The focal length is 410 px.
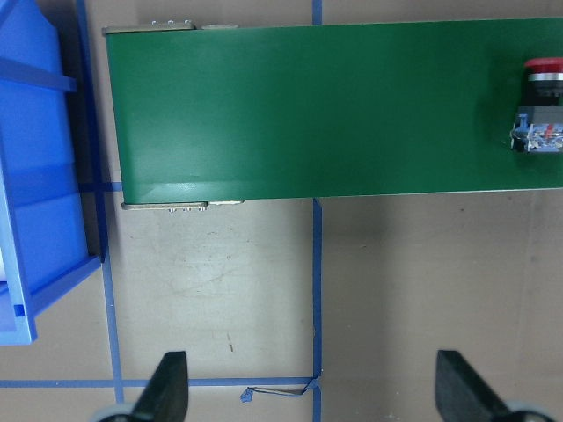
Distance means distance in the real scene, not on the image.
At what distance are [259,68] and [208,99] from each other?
0.172ft

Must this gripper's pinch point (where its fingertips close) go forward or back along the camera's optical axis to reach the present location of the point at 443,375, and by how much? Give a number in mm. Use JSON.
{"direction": "back", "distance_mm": 22}

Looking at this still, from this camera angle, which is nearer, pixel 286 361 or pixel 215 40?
pixel 215 40

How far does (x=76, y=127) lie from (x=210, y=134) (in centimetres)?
16.8

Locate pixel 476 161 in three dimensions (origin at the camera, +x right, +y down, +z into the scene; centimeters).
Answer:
(17.6, -4.7, 37.2)

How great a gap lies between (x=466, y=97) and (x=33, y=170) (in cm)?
38.9

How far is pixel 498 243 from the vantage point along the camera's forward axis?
0.459m

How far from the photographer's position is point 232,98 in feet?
1.192

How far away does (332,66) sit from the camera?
35.8 cm

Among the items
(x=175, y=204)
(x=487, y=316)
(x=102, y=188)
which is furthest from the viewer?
(x=487, y=316)

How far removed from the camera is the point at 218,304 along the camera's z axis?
1.547 feet

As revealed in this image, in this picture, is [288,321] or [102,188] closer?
[102,188]

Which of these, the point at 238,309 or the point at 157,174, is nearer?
the point at 157,174

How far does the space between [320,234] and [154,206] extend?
0.181 metres

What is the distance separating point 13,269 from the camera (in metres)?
0.322

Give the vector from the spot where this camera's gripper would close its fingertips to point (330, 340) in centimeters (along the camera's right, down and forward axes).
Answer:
(4.2, 9.3, 32.0)

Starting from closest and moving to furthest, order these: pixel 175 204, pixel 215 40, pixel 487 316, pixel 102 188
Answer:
pixel 215 40, pixel 175 204, pixel 102 188, pixel 487 316

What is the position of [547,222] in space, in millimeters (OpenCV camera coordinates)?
(295, 11, 455)

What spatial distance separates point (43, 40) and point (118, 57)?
0.086 metres

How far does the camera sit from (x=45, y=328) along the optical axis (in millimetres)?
477

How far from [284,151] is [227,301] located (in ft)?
0.652

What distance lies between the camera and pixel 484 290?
0.469 metres

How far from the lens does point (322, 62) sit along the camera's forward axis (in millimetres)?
358

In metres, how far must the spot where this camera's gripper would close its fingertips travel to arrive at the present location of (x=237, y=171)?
0.241

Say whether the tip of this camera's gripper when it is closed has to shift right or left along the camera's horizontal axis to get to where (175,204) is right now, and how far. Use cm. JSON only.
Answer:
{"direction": "left", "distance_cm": 11.3}

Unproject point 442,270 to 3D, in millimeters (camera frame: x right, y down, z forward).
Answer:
(181, 66, 465)

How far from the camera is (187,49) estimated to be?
1.164 ft
